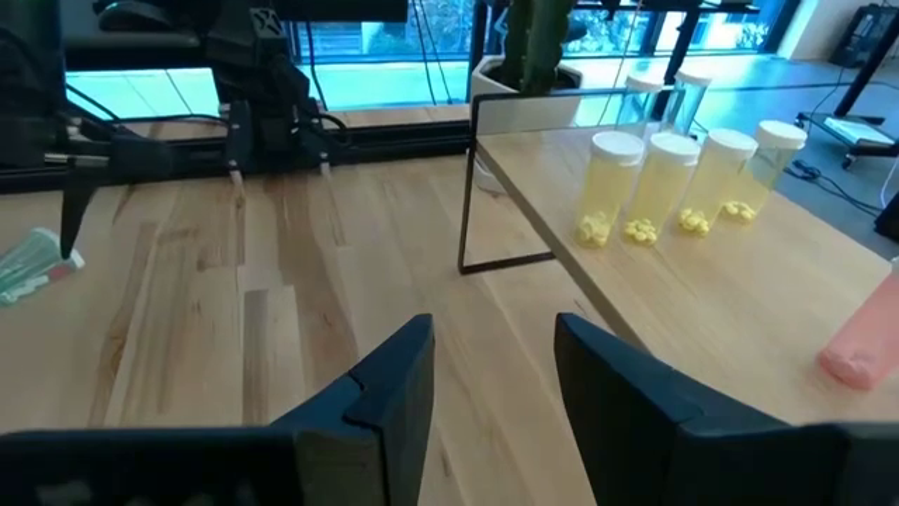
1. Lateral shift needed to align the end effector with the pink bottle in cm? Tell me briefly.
16.5 centimeters right.
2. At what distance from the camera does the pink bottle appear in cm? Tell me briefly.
The pink bottle sits about 19.6 centimeters away.
